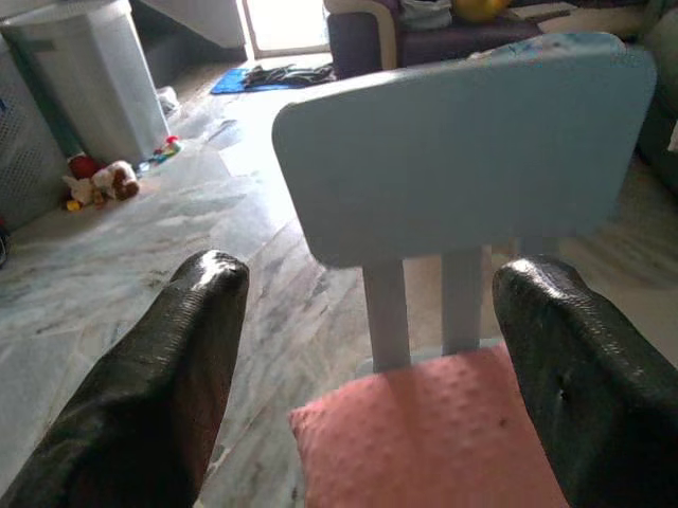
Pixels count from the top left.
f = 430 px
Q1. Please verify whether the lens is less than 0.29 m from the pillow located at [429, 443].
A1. No

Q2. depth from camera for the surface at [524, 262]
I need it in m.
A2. Its depth is about 0.094 m.

